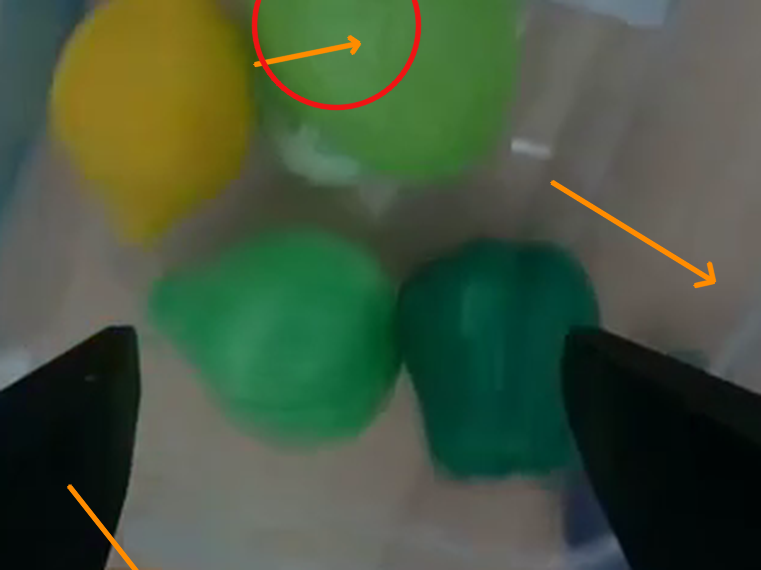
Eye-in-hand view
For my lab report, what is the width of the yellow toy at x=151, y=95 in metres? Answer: 0.044 metres.
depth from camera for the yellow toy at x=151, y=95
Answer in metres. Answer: 0.154 metres.
